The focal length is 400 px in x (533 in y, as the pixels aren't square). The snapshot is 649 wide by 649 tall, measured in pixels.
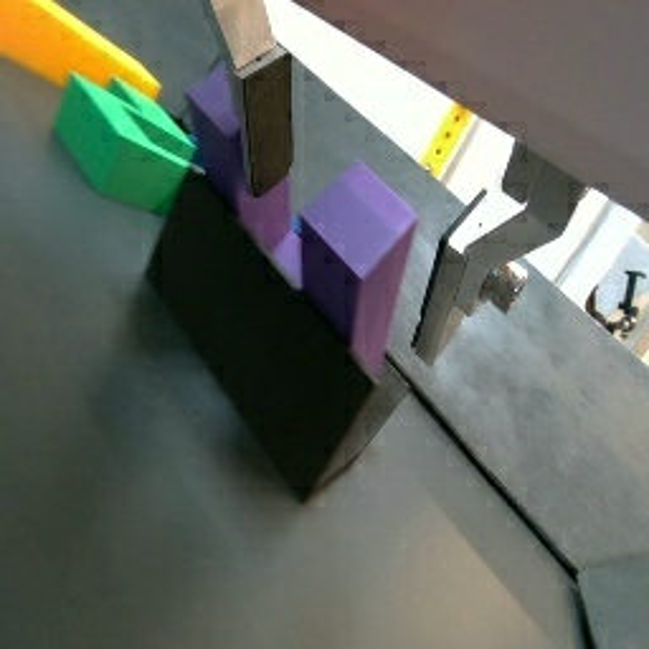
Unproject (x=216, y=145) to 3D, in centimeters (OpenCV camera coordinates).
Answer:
(-4.1, -5.7, 16.4)

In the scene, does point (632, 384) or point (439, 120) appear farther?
point (439, 120)

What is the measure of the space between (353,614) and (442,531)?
0.344ft

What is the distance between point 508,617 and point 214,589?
0.560 feet

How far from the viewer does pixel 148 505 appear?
11.4 centimetres

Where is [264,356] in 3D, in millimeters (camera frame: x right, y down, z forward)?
(-22, 9, 168)

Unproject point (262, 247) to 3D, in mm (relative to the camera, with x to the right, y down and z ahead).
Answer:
(-23, -26, 172)

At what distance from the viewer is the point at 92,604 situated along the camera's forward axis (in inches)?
3.46

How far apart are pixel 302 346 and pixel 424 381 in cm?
24.0

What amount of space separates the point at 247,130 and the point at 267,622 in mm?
121

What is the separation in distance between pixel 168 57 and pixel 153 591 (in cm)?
50.4

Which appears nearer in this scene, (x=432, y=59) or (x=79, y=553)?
(x=432, y=59)

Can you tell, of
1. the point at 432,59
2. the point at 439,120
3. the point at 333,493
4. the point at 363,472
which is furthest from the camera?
the point at 439,120

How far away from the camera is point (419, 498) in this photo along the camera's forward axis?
23.4 cm

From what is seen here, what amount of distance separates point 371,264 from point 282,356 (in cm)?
5.2

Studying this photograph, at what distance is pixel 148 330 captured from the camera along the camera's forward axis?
0.171m

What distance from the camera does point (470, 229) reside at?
10.4 cm

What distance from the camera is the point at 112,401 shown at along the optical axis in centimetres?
13.1

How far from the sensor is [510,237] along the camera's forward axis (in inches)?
3.64

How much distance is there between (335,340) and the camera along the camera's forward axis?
0.154m

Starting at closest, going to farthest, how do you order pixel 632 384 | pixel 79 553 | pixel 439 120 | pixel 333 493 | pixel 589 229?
pixel 79 553
pixel 333 493
pixel 632 384
pixel 589 229
pixel 439 120

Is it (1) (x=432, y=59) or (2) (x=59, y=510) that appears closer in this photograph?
(1) (x=432, y=59)

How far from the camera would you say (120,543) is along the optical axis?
0.101m
